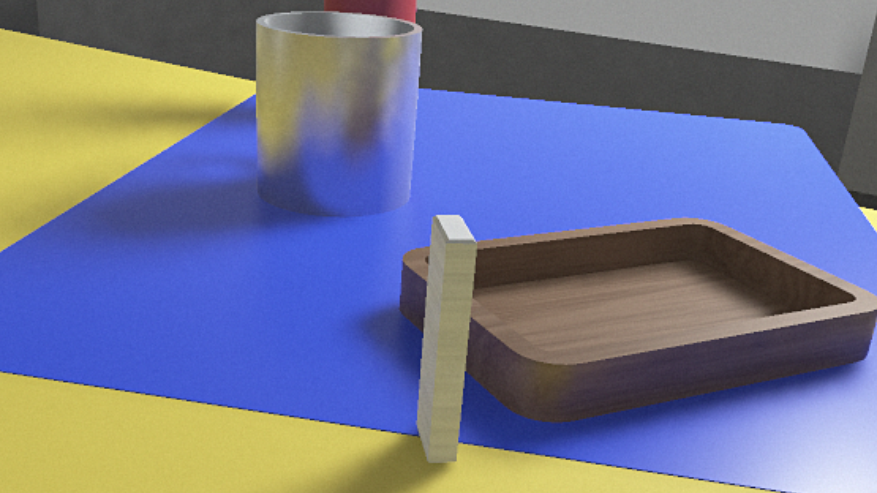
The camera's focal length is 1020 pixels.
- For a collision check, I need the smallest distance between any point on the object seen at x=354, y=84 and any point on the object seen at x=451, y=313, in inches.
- About 6.9 inches.
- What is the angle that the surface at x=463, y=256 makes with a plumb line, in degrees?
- About 0°.
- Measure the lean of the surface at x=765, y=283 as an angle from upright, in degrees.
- About 1°.
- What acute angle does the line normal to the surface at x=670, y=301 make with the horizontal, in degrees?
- About 90°.
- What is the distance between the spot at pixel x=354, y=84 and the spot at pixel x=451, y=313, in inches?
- About 7.7 inches.
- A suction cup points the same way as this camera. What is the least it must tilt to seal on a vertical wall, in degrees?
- About 20°.
